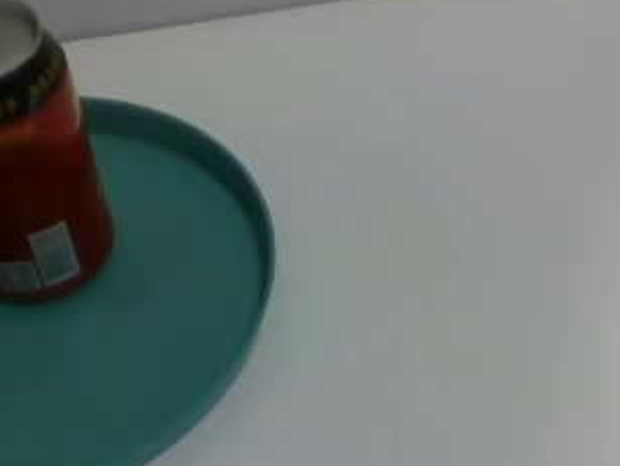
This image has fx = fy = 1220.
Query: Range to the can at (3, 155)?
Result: 43.2 cm
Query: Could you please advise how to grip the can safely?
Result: Grip its sides gently, keeping it upright
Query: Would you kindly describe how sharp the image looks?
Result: Slightly blurry and soft
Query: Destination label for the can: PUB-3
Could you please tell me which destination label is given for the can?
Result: PUB-3
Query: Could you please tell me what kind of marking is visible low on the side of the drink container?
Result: A pale rectangular label patch
